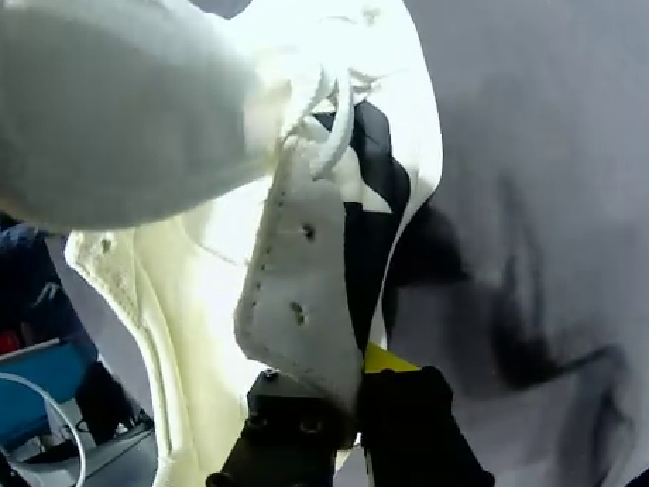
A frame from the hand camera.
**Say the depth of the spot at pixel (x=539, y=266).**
about 171 millimetres

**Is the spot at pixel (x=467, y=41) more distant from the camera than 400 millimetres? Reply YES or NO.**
NO

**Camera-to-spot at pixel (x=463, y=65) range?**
about 175 millimetres

